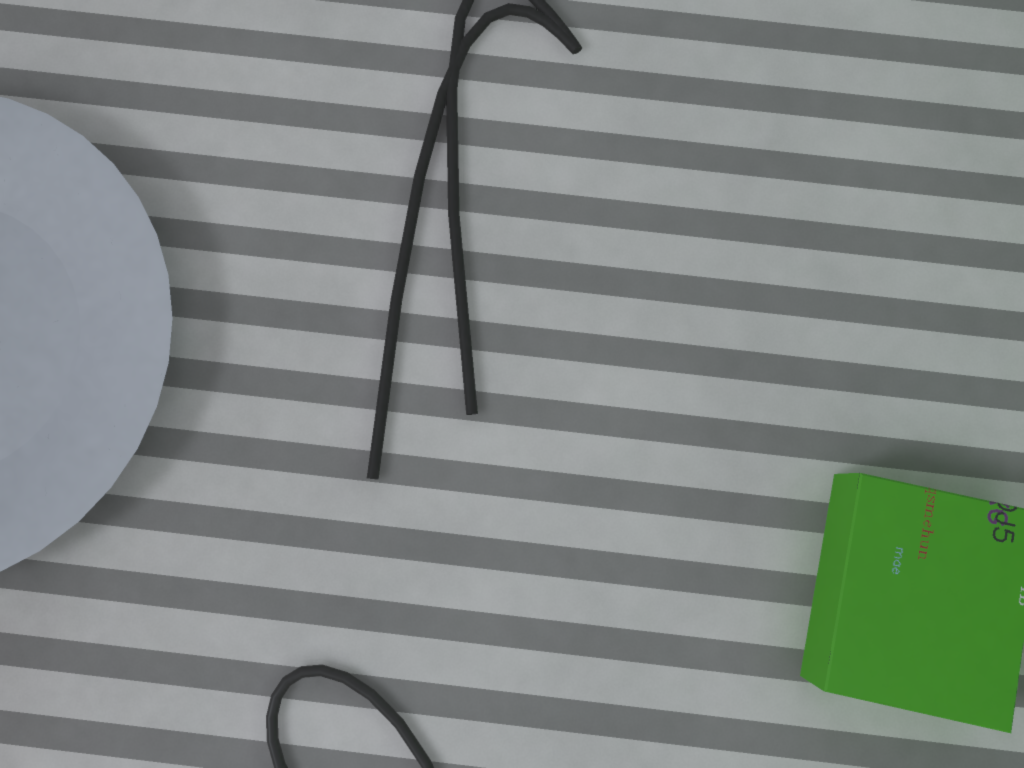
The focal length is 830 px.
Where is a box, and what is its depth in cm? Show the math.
Position in the image: (919, 601)
Edge pixels: (904, 709), (941, 490)
Size in pixels = √((941 − 904)² + (709 − 490)²) = 222 px
Actual size ≈ 8.4 cm
Depth = focal length × actual size / size in pixels = 830 × 8.4 / 222 = 31.4 cm
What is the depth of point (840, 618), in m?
0.32
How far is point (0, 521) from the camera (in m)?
0.34
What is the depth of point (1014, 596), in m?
0.32
